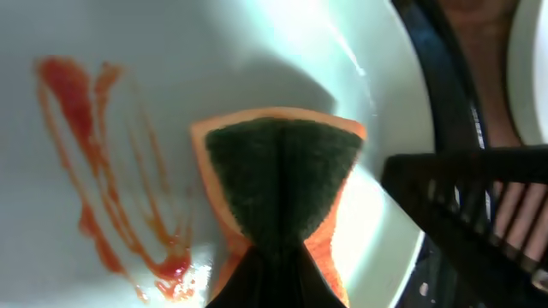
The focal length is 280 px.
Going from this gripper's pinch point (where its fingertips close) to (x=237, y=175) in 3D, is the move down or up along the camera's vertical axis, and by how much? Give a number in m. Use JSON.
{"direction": "up", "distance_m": 0.027}

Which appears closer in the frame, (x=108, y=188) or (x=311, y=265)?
(x=311, y=265)

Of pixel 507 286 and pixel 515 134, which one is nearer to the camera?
pixel 507 286

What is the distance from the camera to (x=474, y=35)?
0.636 ft

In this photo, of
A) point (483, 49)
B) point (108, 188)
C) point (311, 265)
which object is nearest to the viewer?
point (311, 265)

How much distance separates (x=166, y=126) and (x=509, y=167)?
111 millimetres

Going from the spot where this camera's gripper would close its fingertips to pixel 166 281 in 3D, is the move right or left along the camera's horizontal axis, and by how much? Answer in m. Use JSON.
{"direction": "left", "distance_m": 0.040}

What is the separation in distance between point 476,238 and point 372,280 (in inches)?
2.45

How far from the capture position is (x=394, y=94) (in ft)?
0.48

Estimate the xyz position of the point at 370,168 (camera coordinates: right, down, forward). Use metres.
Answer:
(0.048, 0.007, 0.142)

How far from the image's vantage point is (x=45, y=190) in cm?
8.3

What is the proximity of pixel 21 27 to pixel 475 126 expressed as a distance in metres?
0.21

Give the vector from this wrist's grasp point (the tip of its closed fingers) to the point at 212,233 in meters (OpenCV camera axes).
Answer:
(-0.023, -0.004, 0.011)

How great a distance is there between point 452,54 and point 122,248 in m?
0.19

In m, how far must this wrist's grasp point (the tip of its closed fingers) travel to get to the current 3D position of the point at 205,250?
0.03

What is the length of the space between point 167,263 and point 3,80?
2.96 inches

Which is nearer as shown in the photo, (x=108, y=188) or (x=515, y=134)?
(x=108, y=188)

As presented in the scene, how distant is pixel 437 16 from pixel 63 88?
18.0cm

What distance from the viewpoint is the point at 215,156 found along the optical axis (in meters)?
0.09

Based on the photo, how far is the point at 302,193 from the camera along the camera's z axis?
8.7cm

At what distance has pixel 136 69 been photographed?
0.09m

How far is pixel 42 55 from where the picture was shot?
3.11 inches

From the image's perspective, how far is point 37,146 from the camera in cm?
8.1

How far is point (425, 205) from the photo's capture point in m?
0.11

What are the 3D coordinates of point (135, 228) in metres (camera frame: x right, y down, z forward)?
(-0.050, 0.026, 0.097)

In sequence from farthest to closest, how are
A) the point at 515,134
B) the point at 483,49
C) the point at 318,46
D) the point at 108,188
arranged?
1. the point at 515,134
2. the point at 483,49
3. the point at 318,46
4. the point at 108,188

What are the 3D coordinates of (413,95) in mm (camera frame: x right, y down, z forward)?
(74, -32, 150)
